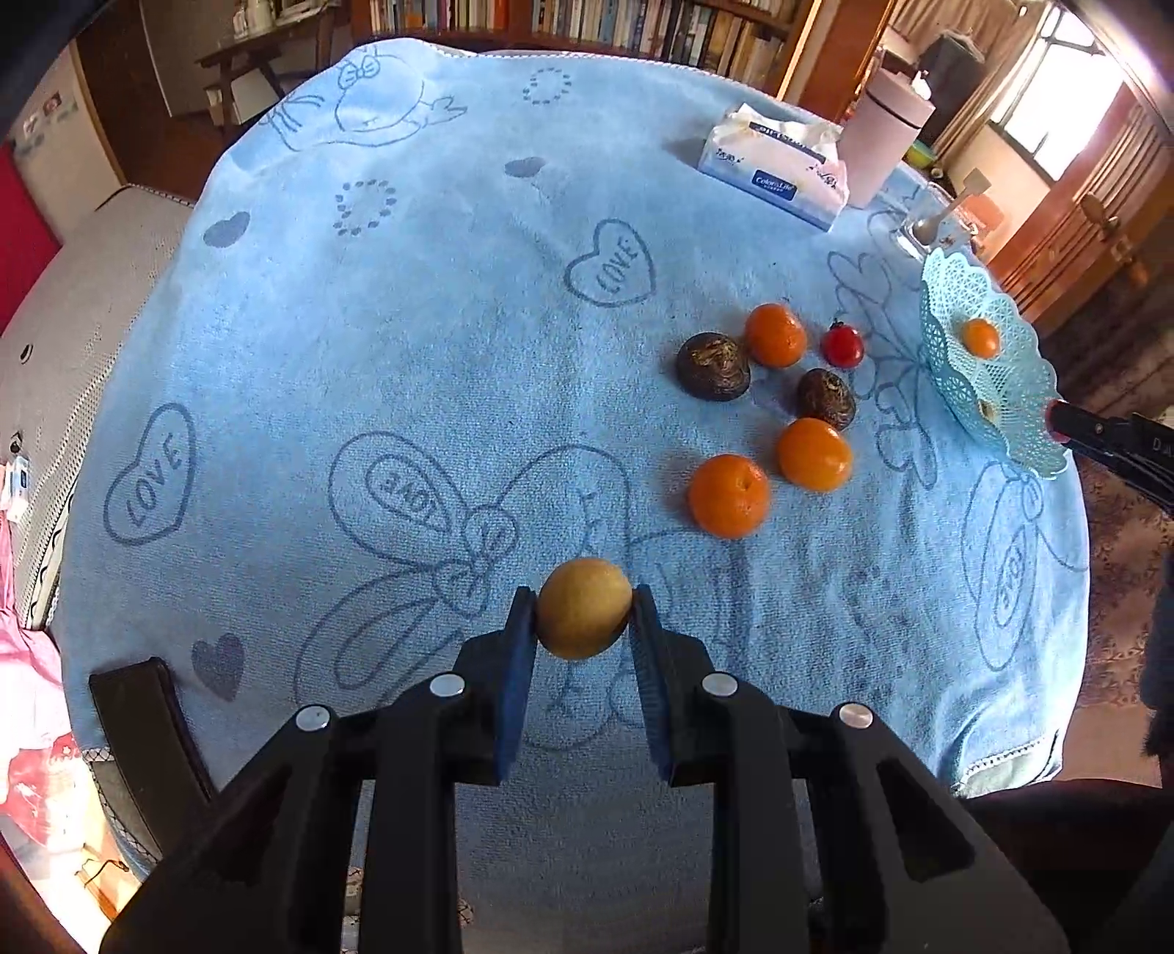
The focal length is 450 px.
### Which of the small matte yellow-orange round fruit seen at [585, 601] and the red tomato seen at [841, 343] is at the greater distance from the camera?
red tomato

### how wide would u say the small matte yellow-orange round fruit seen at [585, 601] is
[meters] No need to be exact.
0.02

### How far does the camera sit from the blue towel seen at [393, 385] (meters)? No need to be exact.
0.22

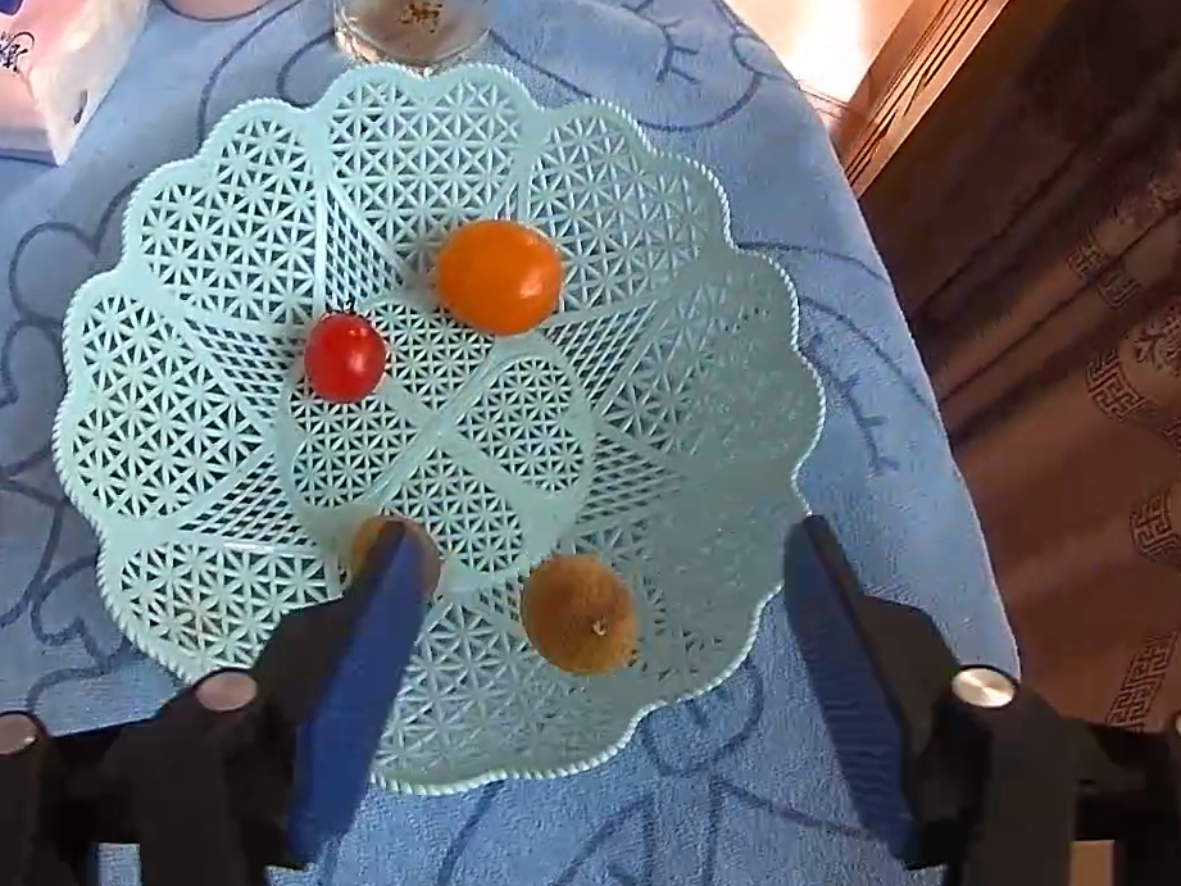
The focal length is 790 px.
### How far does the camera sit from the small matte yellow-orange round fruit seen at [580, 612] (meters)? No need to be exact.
0.18

